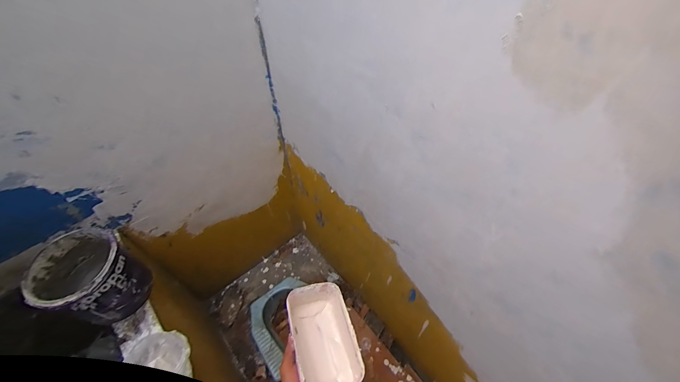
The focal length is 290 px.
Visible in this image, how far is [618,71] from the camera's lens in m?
0.298

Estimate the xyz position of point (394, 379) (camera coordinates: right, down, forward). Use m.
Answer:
(0.243, 0.837, 1.298)

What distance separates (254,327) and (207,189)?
29.14 inches

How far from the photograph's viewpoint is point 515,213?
48.6 cm

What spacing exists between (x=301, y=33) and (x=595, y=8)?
60.6cm

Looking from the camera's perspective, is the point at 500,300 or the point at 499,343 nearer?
the point at 500,300

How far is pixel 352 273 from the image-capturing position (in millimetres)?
1348

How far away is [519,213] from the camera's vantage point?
1.582 ft

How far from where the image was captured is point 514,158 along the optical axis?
43.4 cm

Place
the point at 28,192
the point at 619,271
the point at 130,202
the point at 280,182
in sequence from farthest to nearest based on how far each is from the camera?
the point at 280,182 > the point at 130,202 > the point at 28,192 > the point at 619,271

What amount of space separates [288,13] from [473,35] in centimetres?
51.2

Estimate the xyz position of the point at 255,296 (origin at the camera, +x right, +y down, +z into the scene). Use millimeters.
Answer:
(-434, 545, 1510)

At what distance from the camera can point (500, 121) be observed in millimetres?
425

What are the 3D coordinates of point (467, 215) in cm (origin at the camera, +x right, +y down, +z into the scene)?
(25.0, 4.9, 57.6)

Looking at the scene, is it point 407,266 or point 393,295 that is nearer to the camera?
point 407,266

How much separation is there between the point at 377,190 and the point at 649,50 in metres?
0.581

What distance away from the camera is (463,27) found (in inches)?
15.67

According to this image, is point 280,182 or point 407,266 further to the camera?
point 280,182

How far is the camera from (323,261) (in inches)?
63.64

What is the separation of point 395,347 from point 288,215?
32.46 inches

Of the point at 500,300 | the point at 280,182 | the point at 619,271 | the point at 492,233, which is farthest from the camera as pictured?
the point at 280,182

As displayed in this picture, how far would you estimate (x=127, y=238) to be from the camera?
3.175 ft

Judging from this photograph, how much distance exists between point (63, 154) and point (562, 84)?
100.5cm
